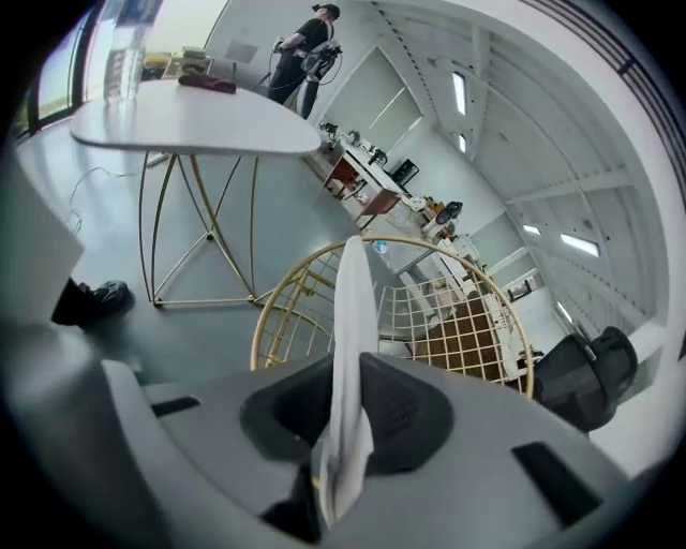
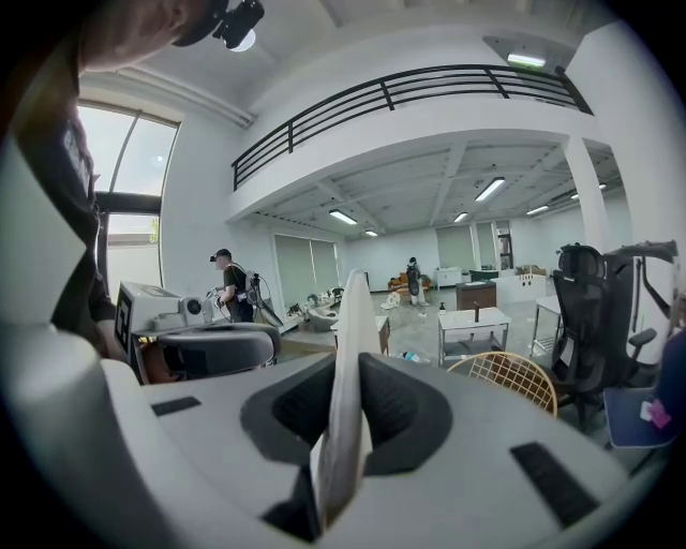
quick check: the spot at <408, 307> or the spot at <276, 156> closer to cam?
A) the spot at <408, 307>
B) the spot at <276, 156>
B
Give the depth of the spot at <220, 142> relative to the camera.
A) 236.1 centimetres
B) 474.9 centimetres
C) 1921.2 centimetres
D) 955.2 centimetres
A
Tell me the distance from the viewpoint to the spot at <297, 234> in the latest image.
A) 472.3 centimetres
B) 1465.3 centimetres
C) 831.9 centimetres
A
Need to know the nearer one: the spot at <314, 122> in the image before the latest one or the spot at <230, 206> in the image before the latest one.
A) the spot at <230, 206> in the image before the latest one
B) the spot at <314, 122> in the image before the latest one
A
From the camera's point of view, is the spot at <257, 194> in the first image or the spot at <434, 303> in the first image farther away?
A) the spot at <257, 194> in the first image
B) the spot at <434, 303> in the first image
B
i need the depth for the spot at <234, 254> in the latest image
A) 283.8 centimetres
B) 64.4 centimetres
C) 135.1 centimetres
A
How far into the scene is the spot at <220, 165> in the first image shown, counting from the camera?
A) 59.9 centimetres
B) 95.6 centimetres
B
